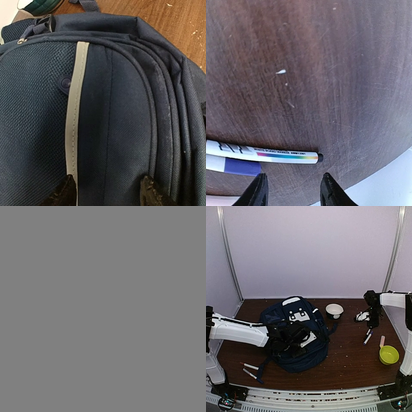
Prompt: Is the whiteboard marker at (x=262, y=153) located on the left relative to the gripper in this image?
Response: Yes.

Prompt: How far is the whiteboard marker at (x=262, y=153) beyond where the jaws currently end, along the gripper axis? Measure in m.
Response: 0.016

